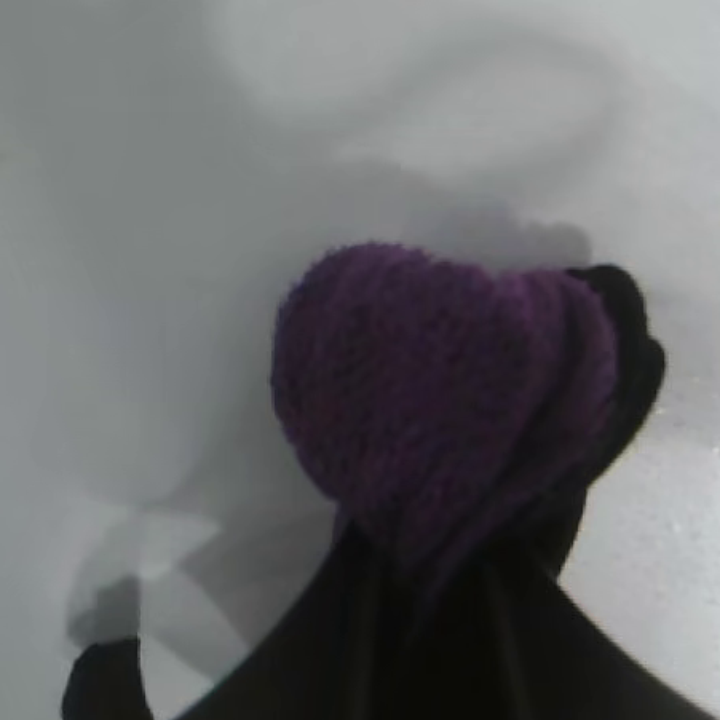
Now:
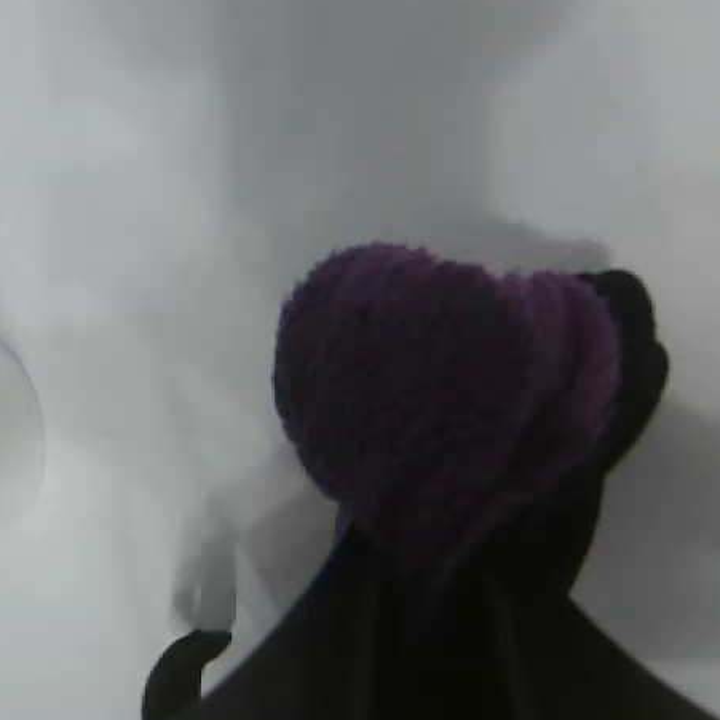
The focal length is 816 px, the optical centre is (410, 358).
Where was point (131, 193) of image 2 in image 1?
out of view
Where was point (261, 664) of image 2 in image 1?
on the gripper
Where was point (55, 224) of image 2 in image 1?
out of view
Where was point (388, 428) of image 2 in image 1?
moved
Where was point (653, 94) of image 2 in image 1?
out of view
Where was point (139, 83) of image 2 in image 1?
out of view
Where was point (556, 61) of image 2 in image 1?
out of view
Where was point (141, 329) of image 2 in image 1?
out of view
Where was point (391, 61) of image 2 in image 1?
out of view
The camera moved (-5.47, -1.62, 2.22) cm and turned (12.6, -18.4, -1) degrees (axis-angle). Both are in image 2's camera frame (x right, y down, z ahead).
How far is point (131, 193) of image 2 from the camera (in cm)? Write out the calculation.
Same point in image 1: out of view, so can't triangulate
Estimated depth ≈ 18.1 cm
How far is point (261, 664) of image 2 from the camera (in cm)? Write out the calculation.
Same point in image 1: it moves with the camera, so can't triangulate
Estimated depth ≈ 7.8 cm
